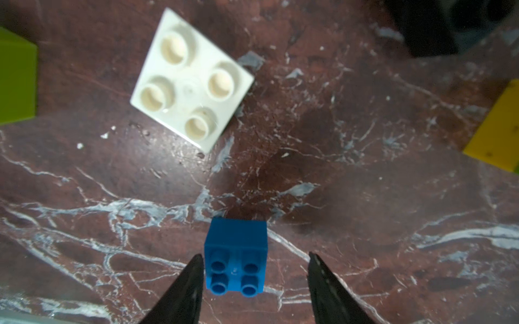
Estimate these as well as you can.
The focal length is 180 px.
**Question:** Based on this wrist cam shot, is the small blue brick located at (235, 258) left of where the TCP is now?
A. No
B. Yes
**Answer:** B

